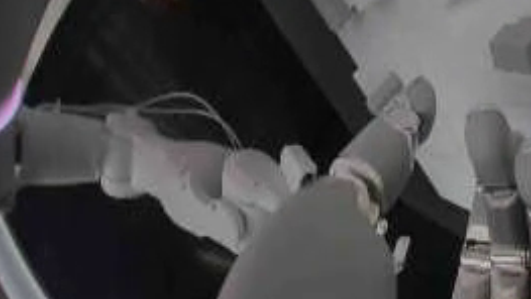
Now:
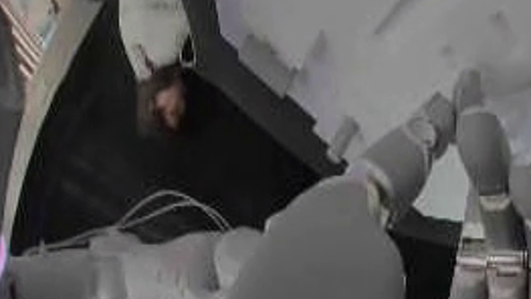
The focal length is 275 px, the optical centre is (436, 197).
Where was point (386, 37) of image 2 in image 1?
[459, 11]
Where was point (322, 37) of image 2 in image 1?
out of view
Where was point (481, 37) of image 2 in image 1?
out of view
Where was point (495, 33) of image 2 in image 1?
out of view
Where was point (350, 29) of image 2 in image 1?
out of view
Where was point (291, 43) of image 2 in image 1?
out of view
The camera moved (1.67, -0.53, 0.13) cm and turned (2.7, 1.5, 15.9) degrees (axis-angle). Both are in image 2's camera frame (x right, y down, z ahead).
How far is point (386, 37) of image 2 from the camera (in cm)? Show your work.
Match in image 1: (459, 11)
Lens distortion: too large to triangulate
Estimated depth: about 16.3 cm
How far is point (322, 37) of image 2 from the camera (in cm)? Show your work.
Match in image 1: out of view, so can't triangulate
Estimated depth: about 18.8 cm
